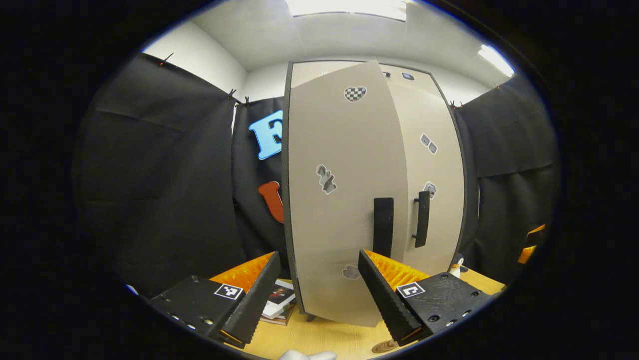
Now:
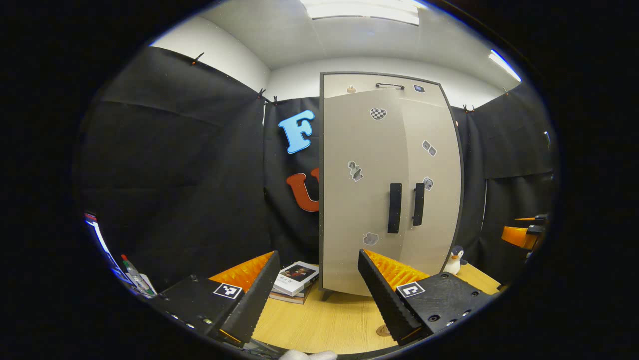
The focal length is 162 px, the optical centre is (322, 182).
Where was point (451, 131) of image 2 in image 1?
[449, 124]
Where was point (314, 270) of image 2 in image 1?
[293, 291]
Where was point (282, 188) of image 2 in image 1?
[255, 199]
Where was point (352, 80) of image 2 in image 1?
[326, 66]
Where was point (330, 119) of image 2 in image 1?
[297, 110]
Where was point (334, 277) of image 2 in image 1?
[314, 300]
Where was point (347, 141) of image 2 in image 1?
[317, 137]
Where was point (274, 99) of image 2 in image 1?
[246, 99]
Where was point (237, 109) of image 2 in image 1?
[204, 111]
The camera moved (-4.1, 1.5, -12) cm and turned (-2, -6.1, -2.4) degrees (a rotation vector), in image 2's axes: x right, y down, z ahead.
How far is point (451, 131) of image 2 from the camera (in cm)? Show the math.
Same point in image 1: (449, 124)
Lens distortion: too large to triangulate
Estimated depth ~ 40.5 cm
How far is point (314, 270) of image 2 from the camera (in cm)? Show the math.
Same point in image 1: (293, 291)
Lens distortion: too large to triangulate
Estimated depth ~ 71.8 cm
